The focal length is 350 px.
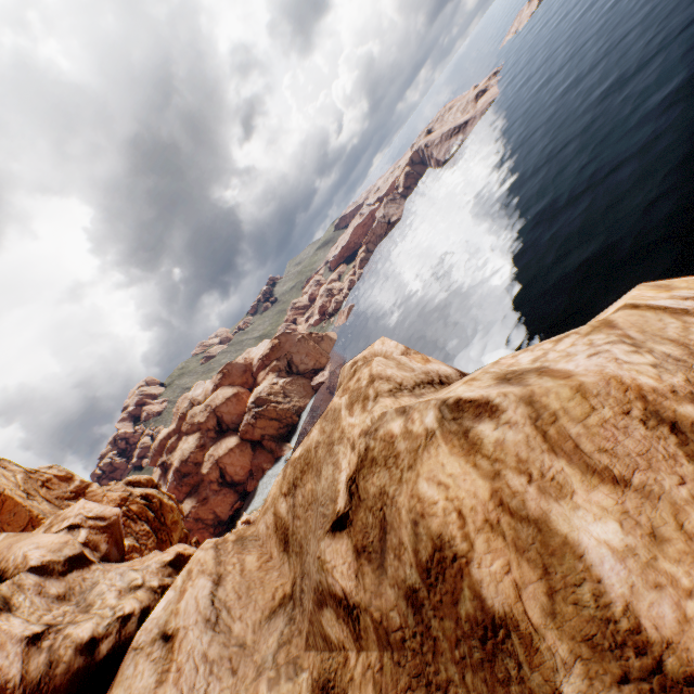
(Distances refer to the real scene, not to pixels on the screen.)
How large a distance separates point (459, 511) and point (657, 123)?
222ft

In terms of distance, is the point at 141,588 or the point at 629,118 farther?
the point at 629,118

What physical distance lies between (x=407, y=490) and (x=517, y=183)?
3360 inches

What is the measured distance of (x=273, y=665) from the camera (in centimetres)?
334

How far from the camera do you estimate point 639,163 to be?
45.1 meters

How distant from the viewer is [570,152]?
61125 millimetres

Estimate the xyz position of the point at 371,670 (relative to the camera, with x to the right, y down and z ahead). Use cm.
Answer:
(17, 227, 243)

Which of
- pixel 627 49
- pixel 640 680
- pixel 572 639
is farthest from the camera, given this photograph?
pixel 627 49

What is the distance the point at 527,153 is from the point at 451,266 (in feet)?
97.7

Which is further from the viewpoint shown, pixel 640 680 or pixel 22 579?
pixel 22 579

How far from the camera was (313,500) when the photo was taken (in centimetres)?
439

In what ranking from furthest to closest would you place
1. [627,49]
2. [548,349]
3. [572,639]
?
[627,49]
[548,349]
[572,639]

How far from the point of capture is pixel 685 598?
134cm

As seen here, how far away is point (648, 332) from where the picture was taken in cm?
217

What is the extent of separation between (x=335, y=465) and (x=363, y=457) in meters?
0.66

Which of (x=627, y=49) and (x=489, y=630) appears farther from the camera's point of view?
(x=627, y=49)

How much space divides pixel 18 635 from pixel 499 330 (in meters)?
52.8

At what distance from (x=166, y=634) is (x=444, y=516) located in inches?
156

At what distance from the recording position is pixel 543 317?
44.1m

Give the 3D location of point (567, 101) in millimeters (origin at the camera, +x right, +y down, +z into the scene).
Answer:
(47099, -52422, 74062)

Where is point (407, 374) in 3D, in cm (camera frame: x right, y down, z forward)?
(70, 32, 404)

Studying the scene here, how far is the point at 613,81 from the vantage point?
62.3 m

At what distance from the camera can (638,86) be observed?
55062mm
